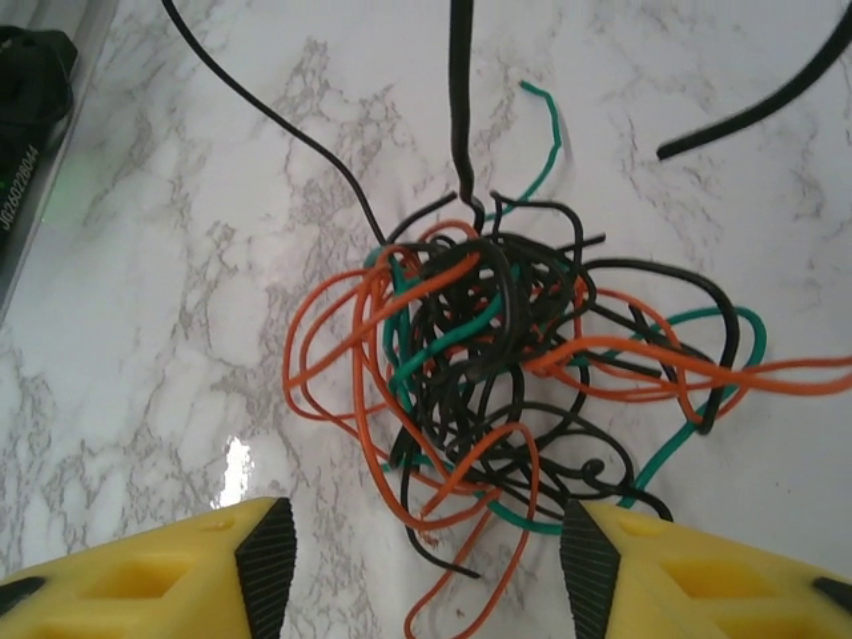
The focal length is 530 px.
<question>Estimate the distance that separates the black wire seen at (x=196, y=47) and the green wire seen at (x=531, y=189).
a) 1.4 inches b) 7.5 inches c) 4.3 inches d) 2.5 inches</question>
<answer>b</answer>
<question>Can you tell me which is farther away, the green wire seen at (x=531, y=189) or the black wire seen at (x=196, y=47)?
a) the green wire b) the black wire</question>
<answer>b</answer>
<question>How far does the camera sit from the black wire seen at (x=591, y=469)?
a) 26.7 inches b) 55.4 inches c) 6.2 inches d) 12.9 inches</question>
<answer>c</answer>
